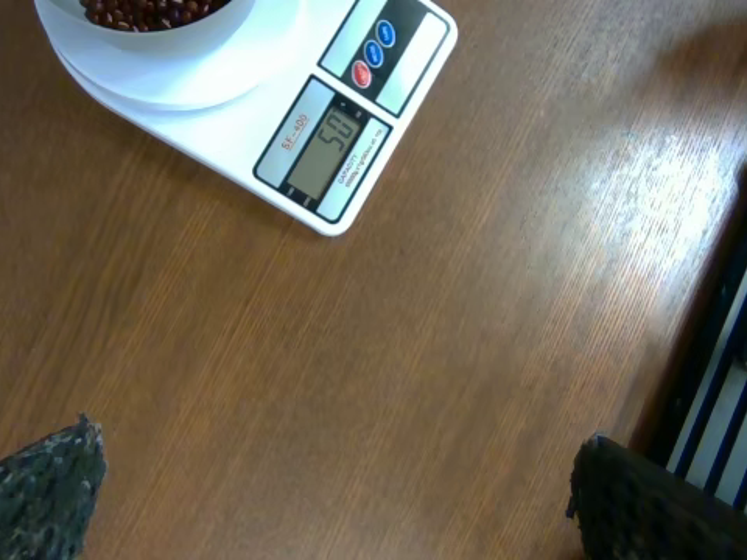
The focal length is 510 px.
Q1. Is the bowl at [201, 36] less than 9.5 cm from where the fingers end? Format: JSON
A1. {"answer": false}

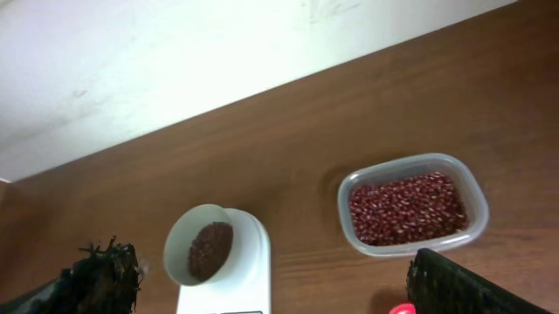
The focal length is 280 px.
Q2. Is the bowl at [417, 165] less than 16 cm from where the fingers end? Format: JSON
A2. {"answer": false}

